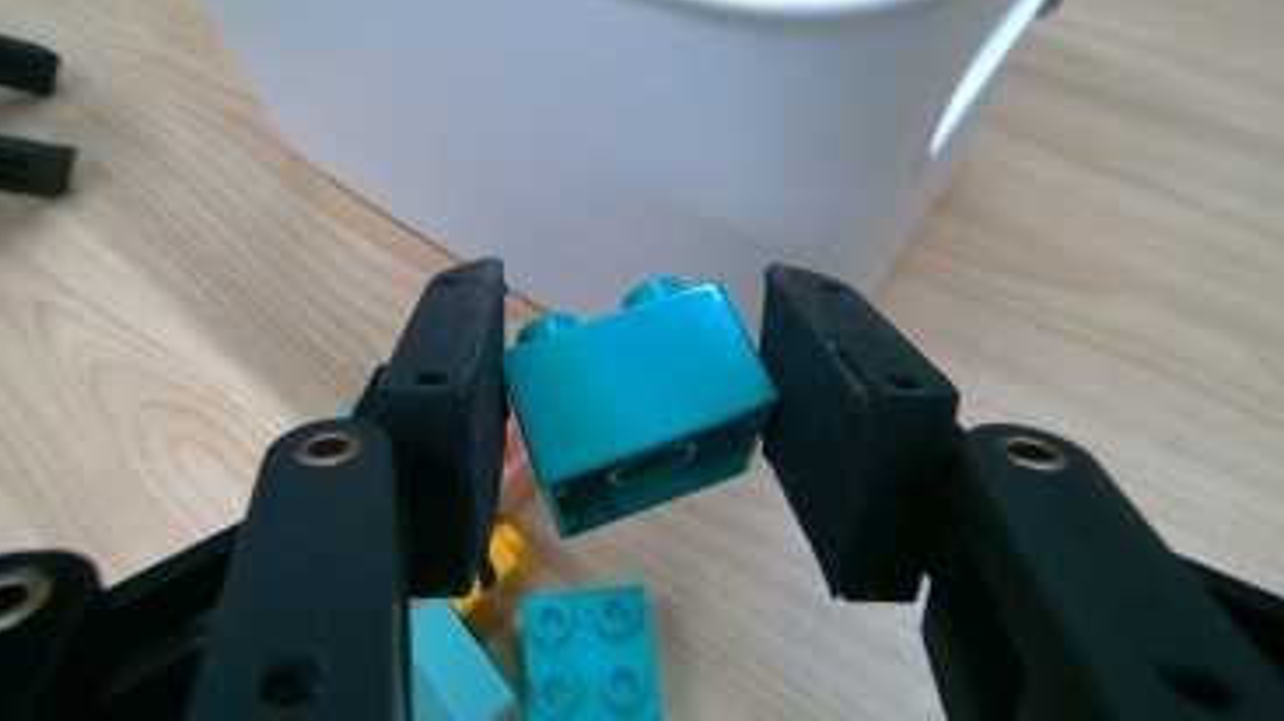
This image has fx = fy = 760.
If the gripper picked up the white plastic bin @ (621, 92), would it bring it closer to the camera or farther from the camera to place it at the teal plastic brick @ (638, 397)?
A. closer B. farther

A. closer

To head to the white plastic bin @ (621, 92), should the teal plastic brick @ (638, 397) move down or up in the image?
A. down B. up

B. up

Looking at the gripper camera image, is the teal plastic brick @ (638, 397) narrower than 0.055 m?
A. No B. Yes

B. Yes

